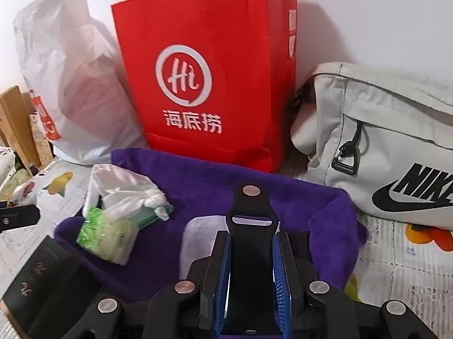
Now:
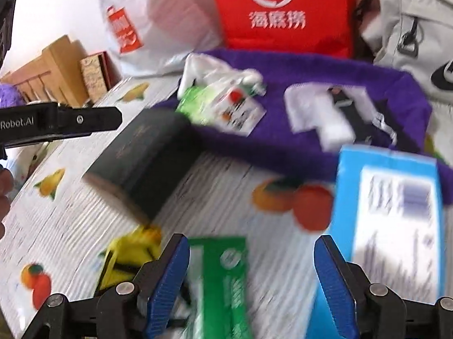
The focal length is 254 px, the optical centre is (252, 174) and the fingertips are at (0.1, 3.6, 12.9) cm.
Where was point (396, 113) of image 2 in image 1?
[318, 251]
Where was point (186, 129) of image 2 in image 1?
[79, 271]
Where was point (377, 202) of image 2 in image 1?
out of view
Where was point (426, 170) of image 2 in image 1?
out of view
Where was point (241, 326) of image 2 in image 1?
out of view
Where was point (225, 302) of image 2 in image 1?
out of view
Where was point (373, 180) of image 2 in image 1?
out of view
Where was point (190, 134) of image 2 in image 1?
[84, 275]
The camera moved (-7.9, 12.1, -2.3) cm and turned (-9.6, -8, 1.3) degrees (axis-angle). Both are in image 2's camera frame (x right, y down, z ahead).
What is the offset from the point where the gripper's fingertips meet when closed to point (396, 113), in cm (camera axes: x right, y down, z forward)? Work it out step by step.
Match in image 1: (318, 251)
Lens distortion: too large to triangulate
Estimated depth ≈ 27.8 cm
Right of the camera ≈ 18.4 cm
Down from the camera ≈ -7.8 cm
Offset = (right, down, depth) − fingertips = (18.4, -7.8, 27.8) − (0.1, 3.6, 12.9) = (18.3, -11.4, 14.9) cm
If I closed now, would that point be between the fingertips? no
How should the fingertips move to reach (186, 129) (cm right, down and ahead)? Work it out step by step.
Match in image 1: (79, 271)
Lens distortion: too large to triangulate
Estimated depth ≈ 26.5 cm
Right of the camera ≈ -7.1 cm
Down from the camera ≈ -4.8 cm
Offset = (right, down, depth) − fingertips = (-7.1, -4.8, 26.5) − (0.1, 3.6, 12.9) = (-7.2, -8.4, 13.6) cm
If I closed now, would that point be between the fingertips? no
